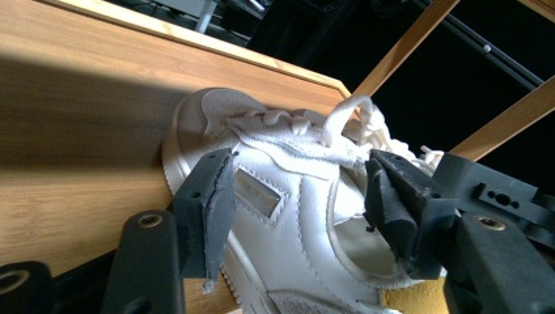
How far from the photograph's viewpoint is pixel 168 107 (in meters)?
0.176

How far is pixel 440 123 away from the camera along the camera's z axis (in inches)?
41.35

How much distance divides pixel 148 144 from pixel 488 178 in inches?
6.62

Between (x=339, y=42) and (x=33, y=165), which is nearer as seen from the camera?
(x=33, y=165)

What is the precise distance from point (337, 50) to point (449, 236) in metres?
1.473

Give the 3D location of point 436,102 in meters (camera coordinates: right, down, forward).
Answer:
(0.600, -0.201, 1.053)

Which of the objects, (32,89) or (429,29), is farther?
(429,29)

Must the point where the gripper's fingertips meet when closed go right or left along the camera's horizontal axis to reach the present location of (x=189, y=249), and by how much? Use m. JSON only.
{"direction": "left", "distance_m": 0.032}

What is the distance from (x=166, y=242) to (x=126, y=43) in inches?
7.29

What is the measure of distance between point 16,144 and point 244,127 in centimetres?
9.2

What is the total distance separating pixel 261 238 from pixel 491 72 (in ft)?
3.766

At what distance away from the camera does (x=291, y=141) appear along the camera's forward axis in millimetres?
115

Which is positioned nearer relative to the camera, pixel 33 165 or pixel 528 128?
pixel 33 165

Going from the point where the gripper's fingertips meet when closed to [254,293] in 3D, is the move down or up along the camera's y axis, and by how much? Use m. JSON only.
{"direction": "down", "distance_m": 0.046}

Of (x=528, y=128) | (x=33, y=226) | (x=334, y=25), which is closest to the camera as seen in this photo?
(x=33, y=226)

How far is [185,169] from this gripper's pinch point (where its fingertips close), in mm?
47

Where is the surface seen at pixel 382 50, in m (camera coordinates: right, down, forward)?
(0.479, -0.476, 1.265)

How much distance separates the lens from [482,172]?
13.1 centimetres

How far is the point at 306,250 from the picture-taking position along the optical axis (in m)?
0.101

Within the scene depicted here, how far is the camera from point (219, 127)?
4.57 inches

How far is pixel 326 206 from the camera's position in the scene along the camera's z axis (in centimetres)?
10.5

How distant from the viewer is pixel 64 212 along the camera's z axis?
0.348ft

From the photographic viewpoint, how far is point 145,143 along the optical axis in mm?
149

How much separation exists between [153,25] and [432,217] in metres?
0.236

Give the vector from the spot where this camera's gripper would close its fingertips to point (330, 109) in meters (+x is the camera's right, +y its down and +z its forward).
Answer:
(0.053, -0.062, 0.222)

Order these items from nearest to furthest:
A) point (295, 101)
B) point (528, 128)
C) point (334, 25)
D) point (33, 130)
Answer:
point (33, 130) < point (295, 101) < point (528, 128) < point (334, 25)

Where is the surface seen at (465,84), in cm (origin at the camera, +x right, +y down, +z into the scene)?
(66.6, -25.4, 99.0)
